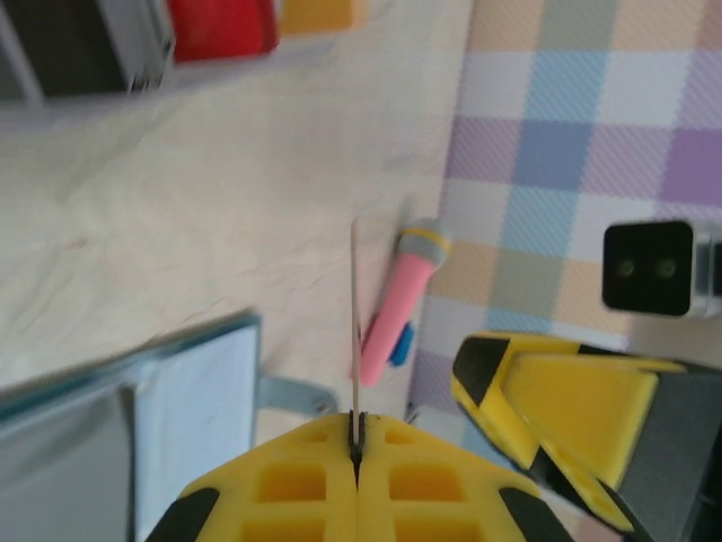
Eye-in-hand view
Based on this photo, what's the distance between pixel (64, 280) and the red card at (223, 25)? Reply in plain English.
It comes to 10.1 cm.
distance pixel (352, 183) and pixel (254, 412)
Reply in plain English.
Just about 17.9 cm.
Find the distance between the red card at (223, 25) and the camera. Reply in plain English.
11.8 cm or so.
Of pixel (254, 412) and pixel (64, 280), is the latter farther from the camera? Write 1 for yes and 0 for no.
0
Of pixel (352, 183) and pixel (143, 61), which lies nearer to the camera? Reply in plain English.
The closer one is pixel (143, 61).
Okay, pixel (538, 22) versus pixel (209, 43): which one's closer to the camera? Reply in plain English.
Pixel (209, 43), by the look of it.
